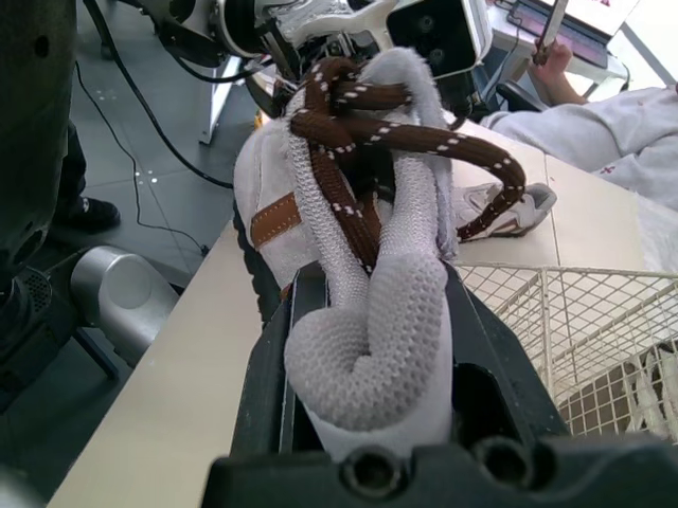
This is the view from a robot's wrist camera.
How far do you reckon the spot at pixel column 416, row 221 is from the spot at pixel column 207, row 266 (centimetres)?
33.2

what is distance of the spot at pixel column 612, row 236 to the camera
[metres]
0.596

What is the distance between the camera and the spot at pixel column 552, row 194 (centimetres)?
50.0

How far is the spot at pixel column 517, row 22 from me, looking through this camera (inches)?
48.0

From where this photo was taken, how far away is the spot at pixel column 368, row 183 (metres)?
0.085

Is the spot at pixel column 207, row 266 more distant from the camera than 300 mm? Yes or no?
yes

